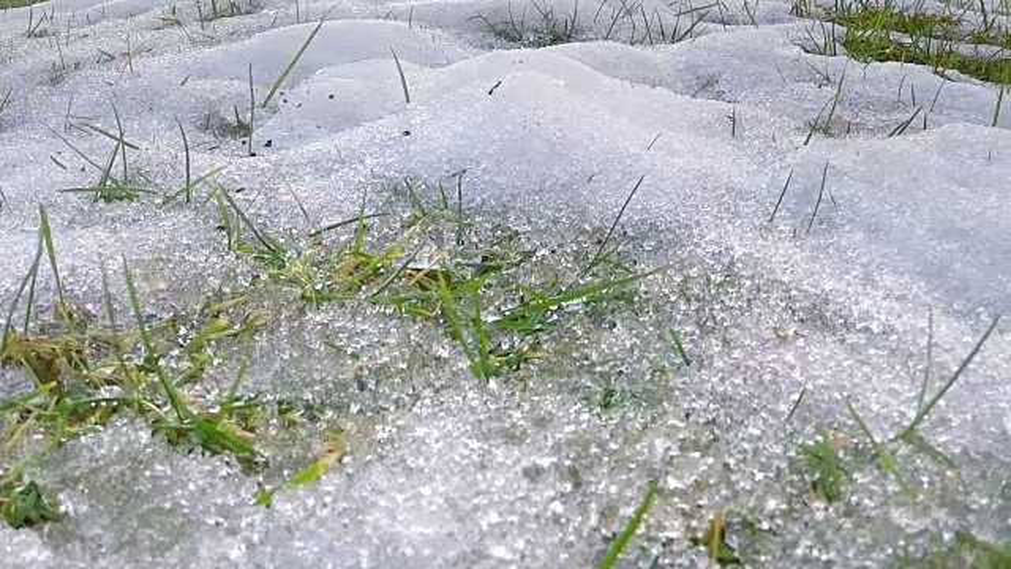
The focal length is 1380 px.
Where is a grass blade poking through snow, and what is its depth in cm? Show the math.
Location: (945, 386)
Edge pixels: (902, 438), (999, 316)
Size in pixels = √((999 - 902)² + (438 - 316)²) = 156 px
Real size ≈ 6.0 cm
Depth = focal length · real size / size in pixels = 1380 · 6.0 / 156 = 53.1 cm
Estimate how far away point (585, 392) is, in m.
0.58
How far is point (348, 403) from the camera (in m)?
0.58
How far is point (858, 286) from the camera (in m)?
0.63
